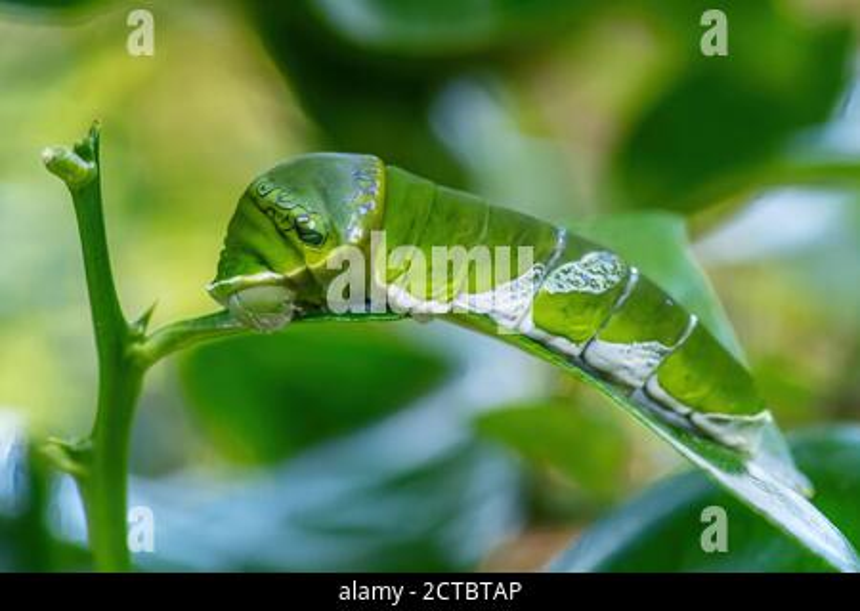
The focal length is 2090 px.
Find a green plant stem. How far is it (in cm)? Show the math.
Position in the image: (113, 361)
Edges: (98, 128), (121, 568)
Apparent size = sqrt((121 - 98)^2 + (568 - 128)^2) = 441 px
True size: about 3.0 cm
Depth = focal length * true size / apparent size = 2090 * 3.0 / 441 = 14.2 cm
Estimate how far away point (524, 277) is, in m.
0.159
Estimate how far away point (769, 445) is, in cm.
15.6
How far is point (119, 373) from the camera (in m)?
0.142
